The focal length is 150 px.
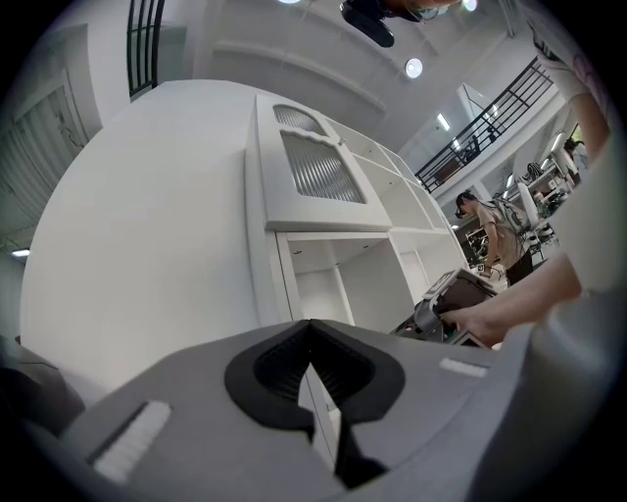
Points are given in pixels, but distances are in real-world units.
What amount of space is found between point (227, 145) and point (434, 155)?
7209 millimetres

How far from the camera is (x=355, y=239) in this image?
11.31 inches

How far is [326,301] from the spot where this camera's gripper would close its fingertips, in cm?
37.3

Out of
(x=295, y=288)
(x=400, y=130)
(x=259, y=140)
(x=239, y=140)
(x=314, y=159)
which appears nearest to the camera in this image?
(x=295, y=288)

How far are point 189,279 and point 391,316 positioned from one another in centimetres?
53.6

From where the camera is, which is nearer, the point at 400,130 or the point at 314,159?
the point at 314,159

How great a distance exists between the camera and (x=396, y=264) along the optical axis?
0.32m

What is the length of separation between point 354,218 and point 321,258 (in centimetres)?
12.6

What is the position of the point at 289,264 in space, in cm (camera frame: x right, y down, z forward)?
(-3.3, 2.1, 20.0)

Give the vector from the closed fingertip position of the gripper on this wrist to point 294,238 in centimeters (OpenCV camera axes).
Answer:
(-3.7, -6.9, 11.0)

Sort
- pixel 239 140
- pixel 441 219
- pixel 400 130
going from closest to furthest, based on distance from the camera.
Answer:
pixel 239 140
pixel 441 219
pixel 400 130

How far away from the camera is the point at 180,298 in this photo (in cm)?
29.0

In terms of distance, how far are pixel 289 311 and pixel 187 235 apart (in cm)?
40.7

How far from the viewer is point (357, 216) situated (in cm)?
28.3

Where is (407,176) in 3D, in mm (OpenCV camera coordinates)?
(643, -497, 856)

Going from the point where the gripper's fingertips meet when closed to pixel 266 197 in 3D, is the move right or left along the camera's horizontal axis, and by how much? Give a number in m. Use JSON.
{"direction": "left", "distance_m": 0.077}

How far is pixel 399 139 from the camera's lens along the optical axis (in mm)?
4386

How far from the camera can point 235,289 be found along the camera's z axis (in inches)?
14.42

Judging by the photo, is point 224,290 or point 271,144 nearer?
point 271,144

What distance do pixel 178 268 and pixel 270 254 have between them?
33.2 centimetres

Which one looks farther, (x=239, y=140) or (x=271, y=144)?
(x=239, y=140)

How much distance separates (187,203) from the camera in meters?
0.39

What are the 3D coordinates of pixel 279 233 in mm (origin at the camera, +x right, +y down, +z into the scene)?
(-49, -23, 212)

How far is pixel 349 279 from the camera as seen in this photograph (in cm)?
47.4

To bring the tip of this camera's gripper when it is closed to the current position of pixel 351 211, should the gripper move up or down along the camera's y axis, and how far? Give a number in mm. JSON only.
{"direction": "up", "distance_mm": 128}

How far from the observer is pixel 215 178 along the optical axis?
477 mm

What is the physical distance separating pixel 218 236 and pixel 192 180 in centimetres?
27.3
